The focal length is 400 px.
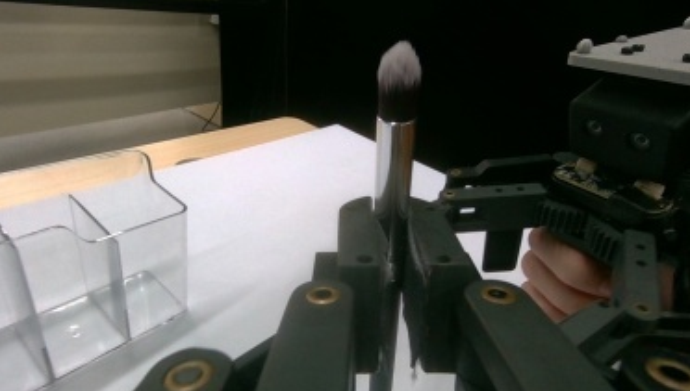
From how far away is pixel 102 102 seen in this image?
1.451 meters

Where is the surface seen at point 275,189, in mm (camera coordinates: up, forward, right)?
(6, 448, -77)

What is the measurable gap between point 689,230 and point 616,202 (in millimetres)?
27

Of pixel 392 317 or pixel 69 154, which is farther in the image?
pixel 69 154

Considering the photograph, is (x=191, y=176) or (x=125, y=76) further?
(x=125, y=76)

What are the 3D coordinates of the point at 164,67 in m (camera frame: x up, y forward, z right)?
(0.498, 1.581, -0.705)

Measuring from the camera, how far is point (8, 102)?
48.44 inches

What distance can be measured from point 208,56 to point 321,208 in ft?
5.000

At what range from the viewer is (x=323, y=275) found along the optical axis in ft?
0.273

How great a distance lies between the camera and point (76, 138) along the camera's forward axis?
1.613m

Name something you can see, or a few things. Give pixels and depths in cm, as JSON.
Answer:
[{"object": "makeup brush", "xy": [396, 160], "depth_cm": 8.4}]

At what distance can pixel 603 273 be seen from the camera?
18.4 centimetres

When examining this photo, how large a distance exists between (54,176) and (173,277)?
0.288ft

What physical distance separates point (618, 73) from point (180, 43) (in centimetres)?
170.5

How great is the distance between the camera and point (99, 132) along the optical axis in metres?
1.678

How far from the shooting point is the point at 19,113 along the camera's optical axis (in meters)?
1.265

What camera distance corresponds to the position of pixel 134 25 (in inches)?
56.07

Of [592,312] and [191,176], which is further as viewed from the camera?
[191,176]
